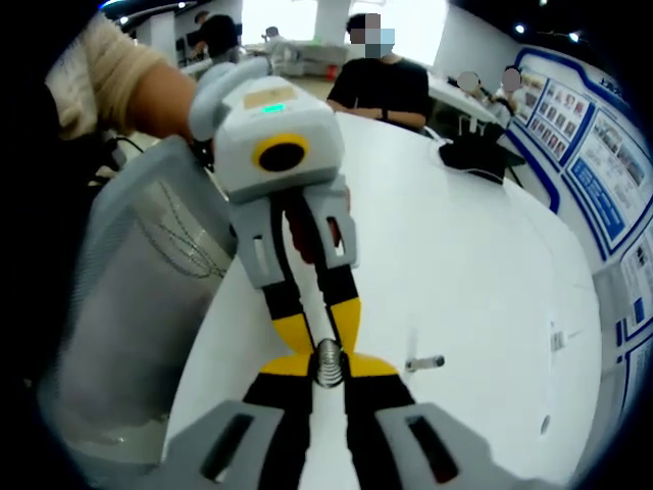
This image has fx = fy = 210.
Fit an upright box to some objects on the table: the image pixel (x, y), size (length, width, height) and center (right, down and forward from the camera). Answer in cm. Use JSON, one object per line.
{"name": "small metal cylinder", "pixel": [413, 364], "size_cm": [1.4, 1.0, 5.8], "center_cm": [9.5, 11.7, 17.4]}

